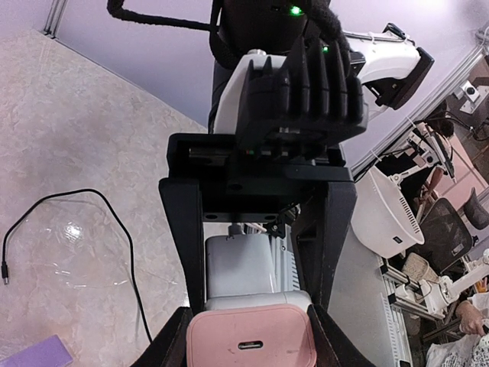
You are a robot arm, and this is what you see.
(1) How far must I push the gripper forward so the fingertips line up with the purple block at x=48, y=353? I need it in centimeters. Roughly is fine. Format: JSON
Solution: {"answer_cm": 2}
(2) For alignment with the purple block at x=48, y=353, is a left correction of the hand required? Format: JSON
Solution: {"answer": true}
